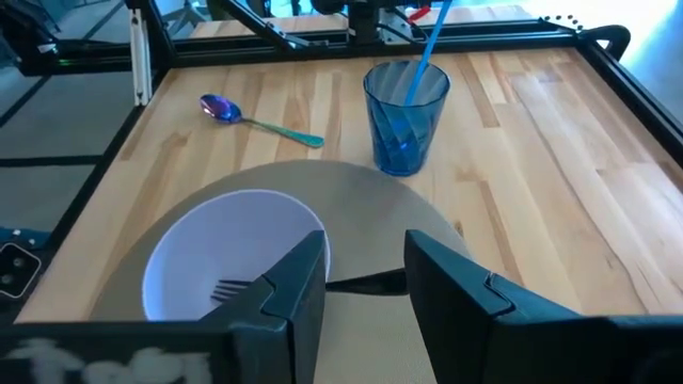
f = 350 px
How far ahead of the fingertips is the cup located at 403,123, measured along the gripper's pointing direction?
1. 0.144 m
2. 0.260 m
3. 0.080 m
2

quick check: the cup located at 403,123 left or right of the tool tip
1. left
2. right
2

